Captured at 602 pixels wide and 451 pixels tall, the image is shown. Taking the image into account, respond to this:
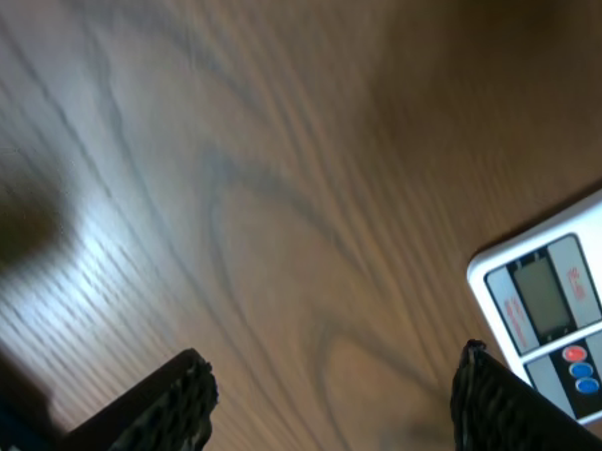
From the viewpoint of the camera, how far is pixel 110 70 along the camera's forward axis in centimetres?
20.0

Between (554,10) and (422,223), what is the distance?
0.13 meters

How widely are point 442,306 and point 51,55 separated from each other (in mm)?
237

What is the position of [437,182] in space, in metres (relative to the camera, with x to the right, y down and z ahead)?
(0.074, -0.023, 0.230)

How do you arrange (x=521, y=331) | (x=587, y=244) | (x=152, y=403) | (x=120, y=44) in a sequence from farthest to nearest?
(x=521, y=331) > (x=587, y=244) > (x=120, y=44) > (x=152, y=403)

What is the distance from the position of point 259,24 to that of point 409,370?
215 mm

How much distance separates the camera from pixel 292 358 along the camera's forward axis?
25.9cm

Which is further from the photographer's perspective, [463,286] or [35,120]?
[463,286]

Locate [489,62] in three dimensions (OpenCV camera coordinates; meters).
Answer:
(0.095, -0.083, 0.211)

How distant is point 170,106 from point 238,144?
35 millimetres

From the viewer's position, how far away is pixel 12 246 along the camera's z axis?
22.3 centimetres

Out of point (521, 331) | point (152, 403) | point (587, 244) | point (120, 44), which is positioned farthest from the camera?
point (521, 331)

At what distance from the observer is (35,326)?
0.24m

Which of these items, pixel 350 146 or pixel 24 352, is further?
pixel 24 352

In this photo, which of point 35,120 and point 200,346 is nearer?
point 35,120

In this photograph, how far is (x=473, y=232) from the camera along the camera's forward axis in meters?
0.24

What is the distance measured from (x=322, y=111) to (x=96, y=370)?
189 millimetres

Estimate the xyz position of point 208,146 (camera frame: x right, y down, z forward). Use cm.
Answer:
(-4.4, -3.9, 21.4)

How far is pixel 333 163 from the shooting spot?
0.22m

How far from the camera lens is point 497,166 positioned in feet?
0.75

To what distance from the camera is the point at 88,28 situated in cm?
19.4

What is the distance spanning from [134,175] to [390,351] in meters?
0.18

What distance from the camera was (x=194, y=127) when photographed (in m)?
0.21
